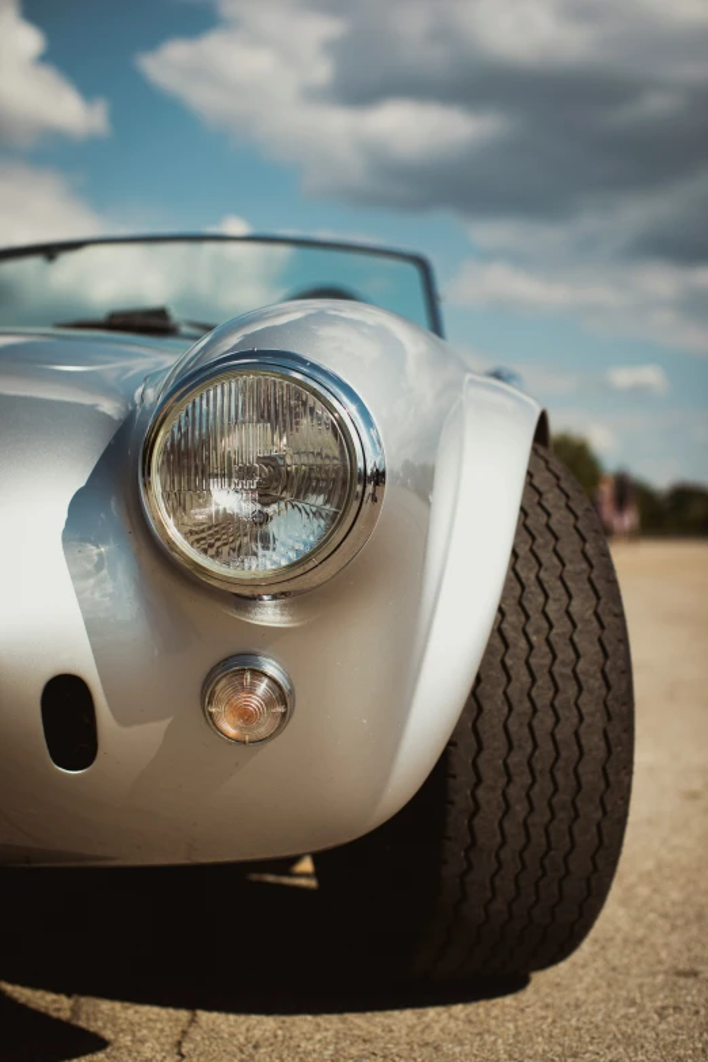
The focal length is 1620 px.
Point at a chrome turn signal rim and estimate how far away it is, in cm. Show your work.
Position in the image: (247, 699)
Edges: (202, 691), (293, 707)
Apparent size = √((293 - 202)² + (707 - 691)²) = 92 px
Physical size ≈ 7.4 cm
Depth = focal length × physical size / apparent size = 1620 × 7.4 / 92 = 130.3 cm
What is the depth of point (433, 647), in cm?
133.5
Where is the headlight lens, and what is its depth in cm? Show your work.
Position in the image: (251, 475)
Edges: (194, 570), (311, 380)
Apparent size = √((311 - 194)² + (570 - 380)²) = 223 px
Physical size ≈ 17.7 cm
Depth = focal length × physical size / apparent size = 1620 × 17.7 / 223 = 128.6 cm
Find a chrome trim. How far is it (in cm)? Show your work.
Position in the image: (360, 478)
Edges: (254, 353), (305, 589)
Apparent size = √((305 - 254)² + (589 - 353)²) = 241 px
Physical size ≈ 19.2 cm
Depth = focal length × physical size / apparent size = 1620 × 19.2 / 241 = 129.1 cm
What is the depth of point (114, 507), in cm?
133.6
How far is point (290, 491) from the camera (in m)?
1.288
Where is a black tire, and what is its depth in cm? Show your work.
Position in the image: (512, 773)
Edges: (442, 977), (597, 521)
Apparent size = √((597 - 442)² + (977 - 521)²) = 482 px
Physical size ≈ 44.0 cm
Depth = focal length × physical size / apparent size = 1620 × 44.0 / 482 = 147.9 cm
